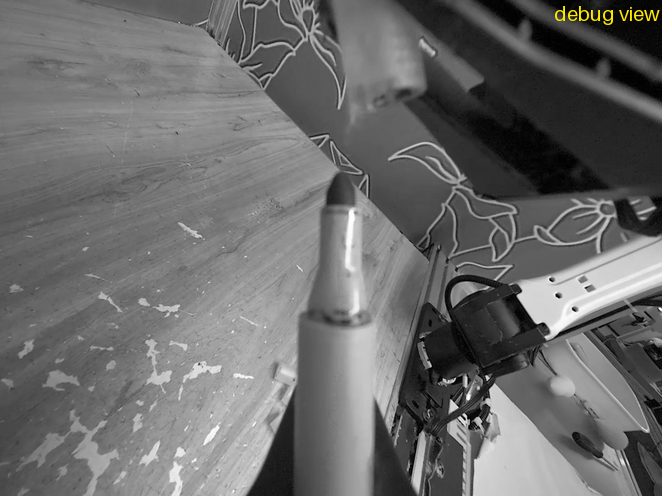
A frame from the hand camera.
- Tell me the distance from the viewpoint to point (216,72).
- 0.535 metres
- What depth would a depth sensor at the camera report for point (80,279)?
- 0.224 metres
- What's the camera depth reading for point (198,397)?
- 0.228 metres
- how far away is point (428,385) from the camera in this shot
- 0.374 metres
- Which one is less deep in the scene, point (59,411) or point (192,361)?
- point (59,411)
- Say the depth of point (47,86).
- 0.303 metres
